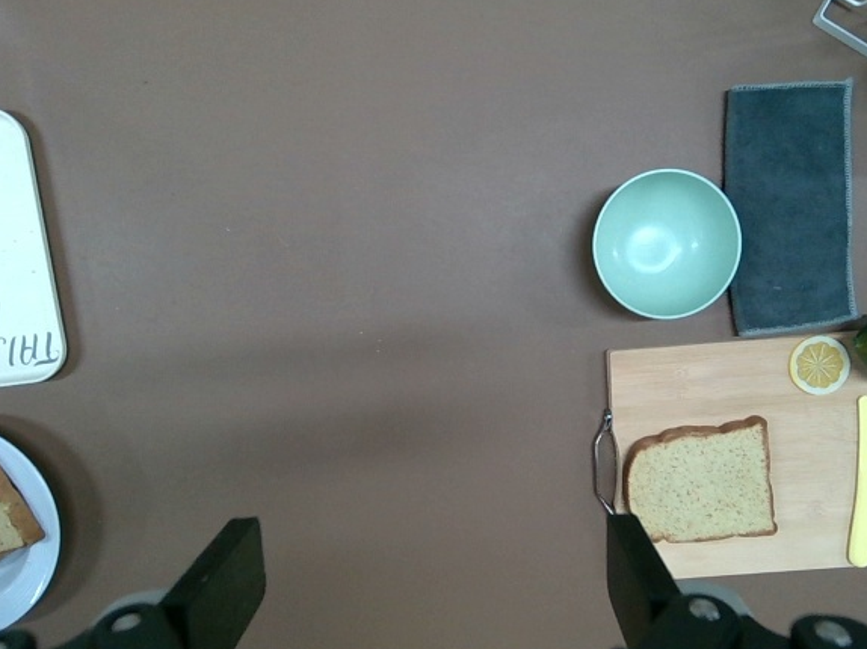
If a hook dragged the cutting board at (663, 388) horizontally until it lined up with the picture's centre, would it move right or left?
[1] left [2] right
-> 1
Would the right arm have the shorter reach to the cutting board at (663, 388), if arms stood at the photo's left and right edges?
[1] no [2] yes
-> 2
